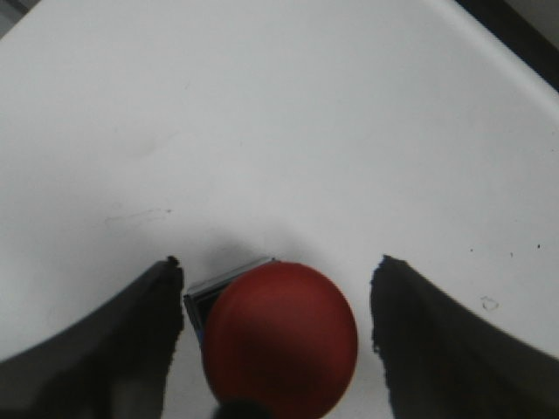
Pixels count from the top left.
**Question:** Estimate how far the spot at [246, 147] lies from the spot at [67, 163] in the physical scene.
A. 5 inches
B. 11 inches
C. 1 inch
D. 3 inches
**Answer:** D.

**Question:** Estimate the distance from the camera to the spot at [127, 176].
A. 7 inches
B. 12 inches
C. 23 inches
D. 4 inches
**Answer:** A.

**Question:** Compute the depth of the spot at [67, 163] in camera coordinates.
A. 16 inches
B. 26 inches
C. 10 inches
D. 7 inches
**Answer:** D.

**Question:** which one closer to camera, the spot at [345, 83] or the spot at [465, 319]?
A. the spot at [345, 83]
B. the spot at [465, 319]
**Answer:** B.

**Question:** What distance separates the spot at [469, 216] from the camera?
A. 13 inches
B. 8 inches
C. 31 inches
D. 20 inches
**Answer:** B.

**Question:** Check whether the distance from the camera to the spot at [246, 147] is below 10 inches.
A. No
B. Yes
**Answer:** B.

**Question:** Could you tell me how far apart the spot at [345, 83] and the spot at [127, 176] really are?
A. 4 inches
B. 12 inches
C. 2 inches
D. 7 inches
**Answer:** A.

**Question:** how far away is the spot at [465, 319] from the spot at [469, 216]
A. 3 inches
B. 5 inches
C. 10 inches
**Answer:** B.

